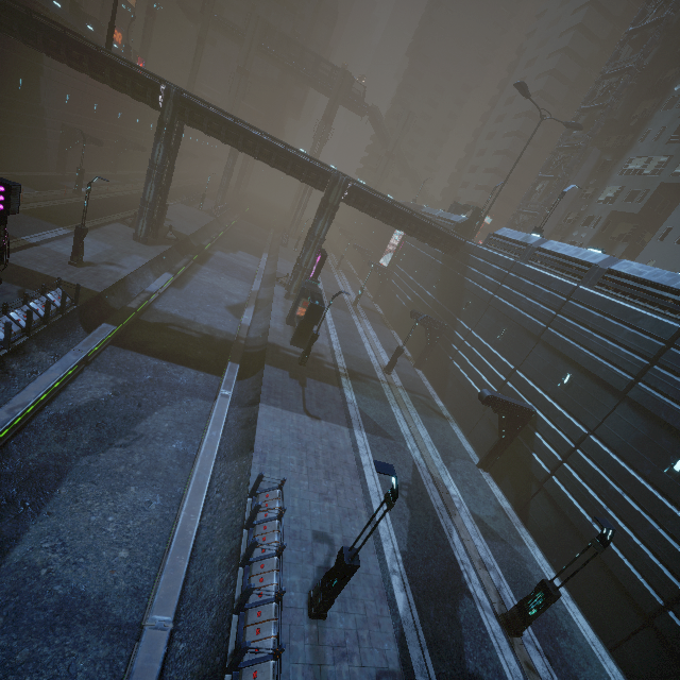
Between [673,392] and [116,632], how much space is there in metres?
20.7

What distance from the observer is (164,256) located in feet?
97.1

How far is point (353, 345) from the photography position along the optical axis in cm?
2973

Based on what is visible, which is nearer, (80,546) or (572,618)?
(80,546)

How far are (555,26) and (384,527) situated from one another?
79704mm

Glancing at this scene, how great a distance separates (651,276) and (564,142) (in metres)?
34.1

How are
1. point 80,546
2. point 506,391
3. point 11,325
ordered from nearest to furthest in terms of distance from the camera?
point 80,546, point 11,325, point 506,391

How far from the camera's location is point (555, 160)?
43.3 m

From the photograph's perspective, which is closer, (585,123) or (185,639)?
(185,639)

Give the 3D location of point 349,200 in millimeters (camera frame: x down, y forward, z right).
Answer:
(-12065, 29359, 780)

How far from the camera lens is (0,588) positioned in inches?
329

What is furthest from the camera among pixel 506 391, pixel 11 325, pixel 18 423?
pixel 506 391

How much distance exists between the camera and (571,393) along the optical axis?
18047 mm

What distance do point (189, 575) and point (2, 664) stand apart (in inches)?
158

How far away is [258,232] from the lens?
61188mm

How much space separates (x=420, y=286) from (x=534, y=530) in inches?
1003

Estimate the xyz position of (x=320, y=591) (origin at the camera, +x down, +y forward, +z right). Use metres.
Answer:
(7.14, 9.66, -0.56)

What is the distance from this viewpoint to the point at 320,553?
1159cm

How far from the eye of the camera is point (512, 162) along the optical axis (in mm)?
57312

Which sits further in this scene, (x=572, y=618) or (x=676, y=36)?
(x=676, y=36)

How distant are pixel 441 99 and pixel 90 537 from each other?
97.2 metres

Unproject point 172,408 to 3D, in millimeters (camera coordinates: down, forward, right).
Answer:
(3195, 15852, -7802)

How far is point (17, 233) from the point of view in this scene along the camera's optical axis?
21.4m
